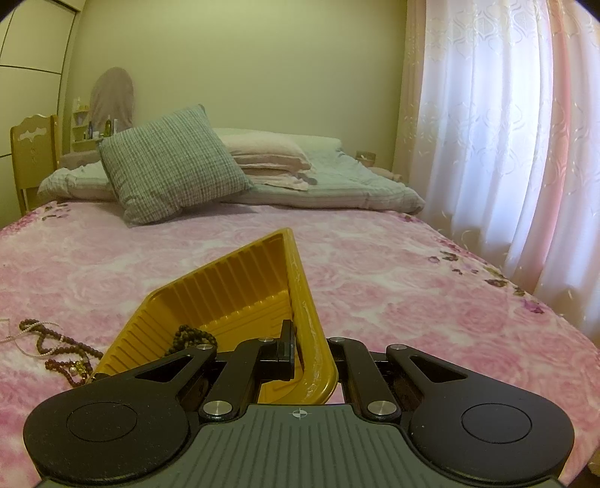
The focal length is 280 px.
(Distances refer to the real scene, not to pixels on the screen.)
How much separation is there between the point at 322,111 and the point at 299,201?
54.13 inches

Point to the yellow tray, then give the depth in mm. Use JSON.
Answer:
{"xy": [225, 300], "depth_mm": 332}

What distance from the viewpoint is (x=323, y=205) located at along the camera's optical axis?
96.4 centimetres

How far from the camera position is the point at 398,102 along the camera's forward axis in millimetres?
1963

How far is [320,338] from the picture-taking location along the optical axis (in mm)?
105

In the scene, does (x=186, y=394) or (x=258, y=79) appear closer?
(x=186, y=394)

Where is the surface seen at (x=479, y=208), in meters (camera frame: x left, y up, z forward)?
(-0.976, 0.275, 1.279)

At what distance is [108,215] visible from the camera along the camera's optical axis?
70.2cm

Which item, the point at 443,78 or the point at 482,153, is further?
the point at 443,78

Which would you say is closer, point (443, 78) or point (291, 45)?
point (443, 78)

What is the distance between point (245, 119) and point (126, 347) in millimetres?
2002

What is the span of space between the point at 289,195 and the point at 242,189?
0.17 m

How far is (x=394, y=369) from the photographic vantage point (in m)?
0.08

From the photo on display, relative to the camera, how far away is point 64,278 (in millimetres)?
376

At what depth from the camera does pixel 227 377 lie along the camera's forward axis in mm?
70

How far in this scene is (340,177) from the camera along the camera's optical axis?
1046 mm

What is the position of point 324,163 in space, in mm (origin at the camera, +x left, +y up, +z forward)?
(-116, 449, 1264)

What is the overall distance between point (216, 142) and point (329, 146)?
132.2cm
